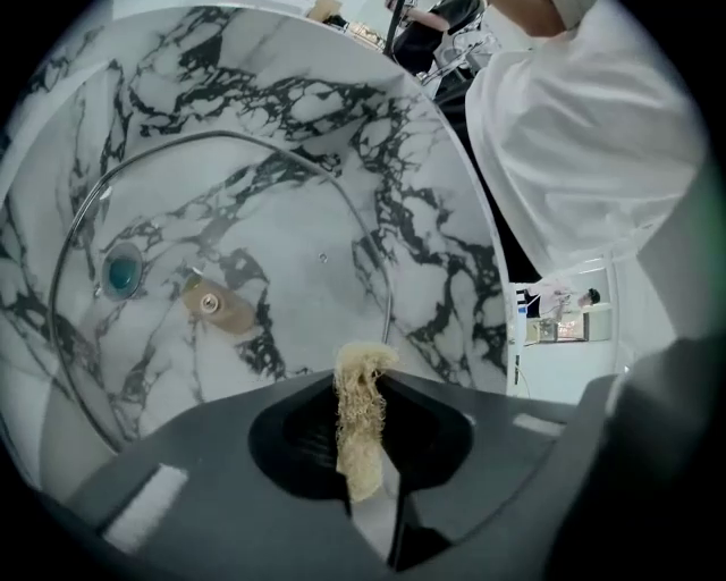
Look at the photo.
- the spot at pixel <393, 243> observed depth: 6.5 inches
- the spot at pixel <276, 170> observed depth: 7.3 inches
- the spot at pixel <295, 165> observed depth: 7.9 inches
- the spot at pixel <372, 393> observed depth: 3.4 inches
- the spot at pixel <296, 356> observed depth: 6.7 inches
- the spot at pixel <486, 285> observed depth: 3.8 inches
